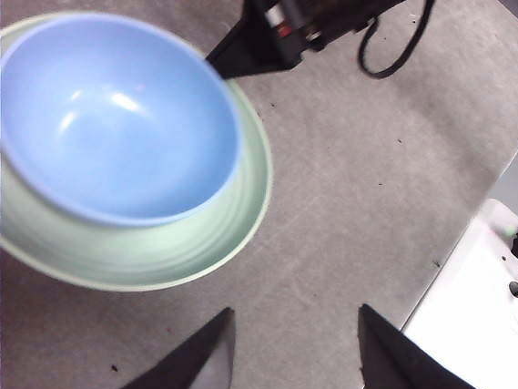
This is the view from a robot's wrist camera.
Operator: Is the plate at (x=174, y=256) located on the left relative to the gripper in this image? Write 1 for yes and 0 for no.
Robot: 1
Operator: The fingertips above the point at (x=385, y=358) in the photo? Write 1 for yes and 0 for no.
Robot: 1.
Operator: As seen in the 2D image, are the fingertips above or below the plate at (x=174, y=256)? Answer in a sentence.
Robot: The fingertips appear below the plate at (x=174, y=256) in the 2D image.
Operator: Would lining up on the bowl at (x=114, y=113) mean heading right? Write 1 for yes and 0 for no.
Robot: 0
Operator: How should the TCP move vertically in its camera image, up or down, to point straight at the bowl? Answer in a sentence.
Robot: Camera frame says up.
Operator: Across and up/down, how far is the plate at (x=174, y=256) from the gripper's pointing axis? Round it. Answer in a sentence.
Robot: The gripper should go 8 cm to the left and 5 cm down.
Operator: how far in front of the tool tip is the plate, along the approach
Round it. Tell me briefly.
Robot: 15 cm or so.
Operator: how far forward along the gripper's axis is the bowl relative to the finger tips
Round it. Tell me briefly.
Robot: Estimated 19 cm.
